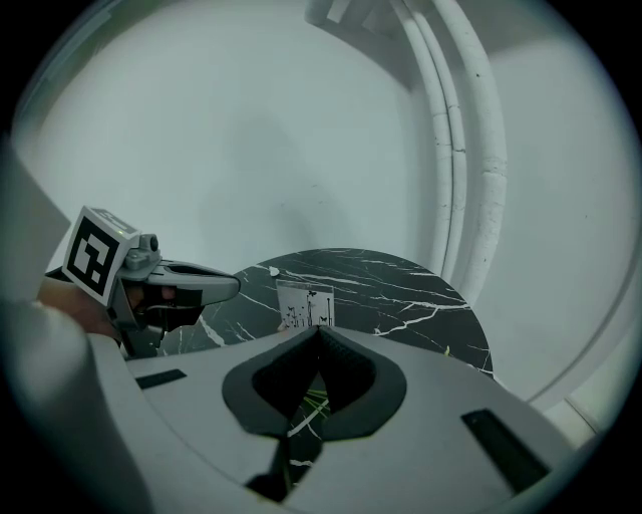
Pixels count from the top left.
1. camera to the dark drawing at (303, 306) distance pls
21.3cm.
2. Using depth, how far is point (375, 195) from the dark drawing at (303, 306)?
66.4cm.
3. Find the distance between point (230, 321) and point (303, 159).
64.0cm.
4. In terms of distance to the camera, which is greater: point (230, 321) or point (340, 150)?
Point (340, 150).
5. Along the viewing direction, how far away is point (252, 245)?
64.6cm.
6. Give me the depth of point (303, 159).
57.3cm.
